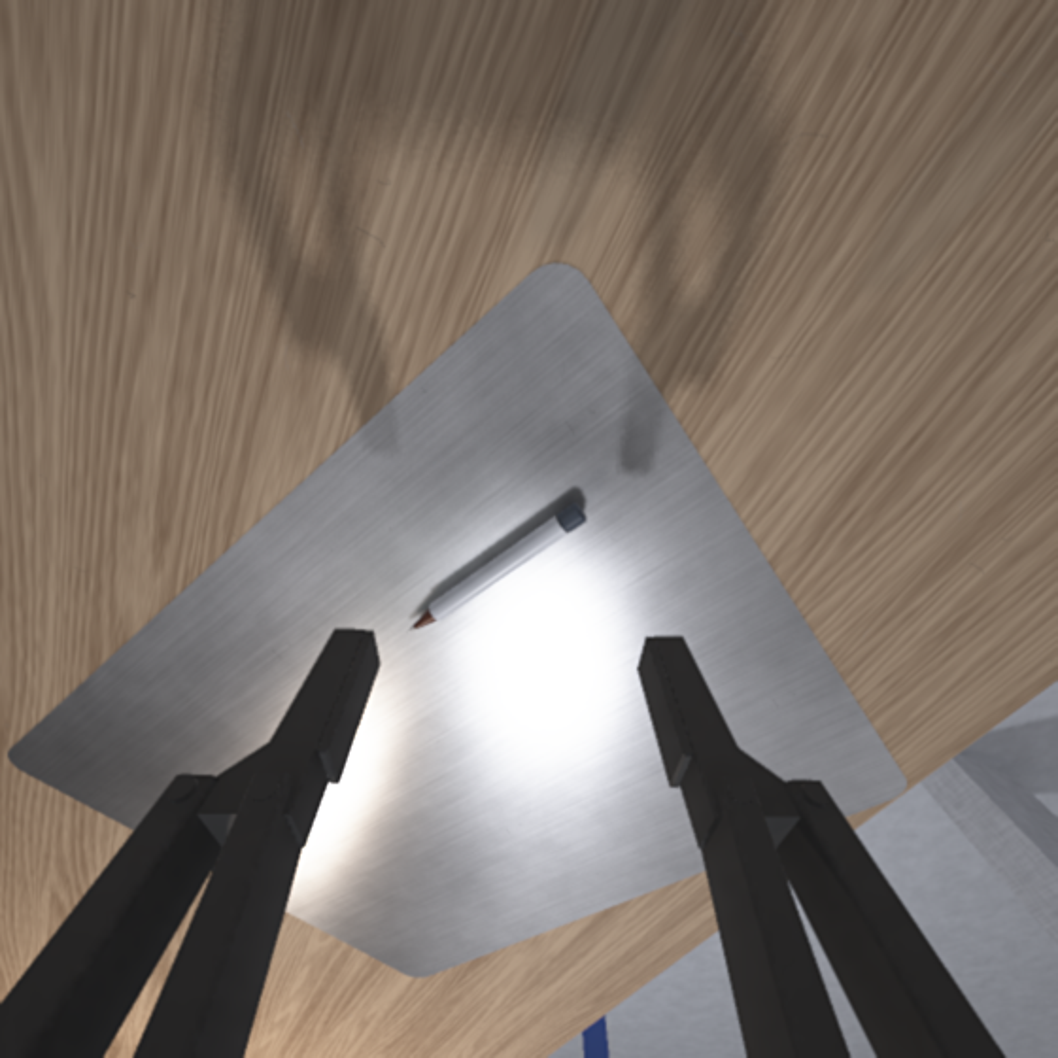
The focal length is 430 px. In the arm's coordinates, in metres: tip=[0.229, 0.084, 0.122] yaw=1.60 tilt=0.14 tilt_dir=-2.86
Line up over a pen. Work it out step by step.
Pen: at (503, 565)
Spot straight below the gripper: (516, 569)
Offset right in the picture ≈ -0.005 m
Offset up in the picture ≈ 0.002 m
Picture right, in the arm's axes = (cos(yaw), sin(yaw)) = (cos(1.60), sin(1.60)) = (-0.029, 1.000)
Picture up, in the arm's axes = (-sin(yaw), cos(yaw)) = (-1.000, -0.029)
Move = offset right · picture right + offset up · picture up = -0.005 · (-0.029, 1.000) + 0.002 · (-1.000, -0.029) = (-0.002, -0.005) m
Goal = tip + move = (0.229, 0.084) + (-0.002, -0.005) = (0.227, 0.079) m
Length of the move = √((-0.002)² + (-0.005)²) = 0.005 m
Already lined up (within 0.02 m)? 0.005 < 0.02, so yes
